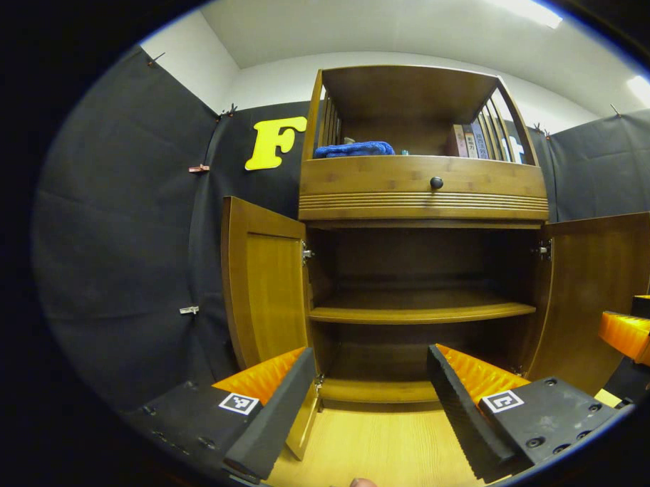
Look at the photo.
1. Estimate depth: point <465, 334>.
70.6 cm
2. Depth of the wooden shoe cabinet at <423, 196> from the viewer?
41.1 cm
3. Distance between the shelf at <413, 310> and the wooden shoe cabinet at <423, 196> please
29.6 cm
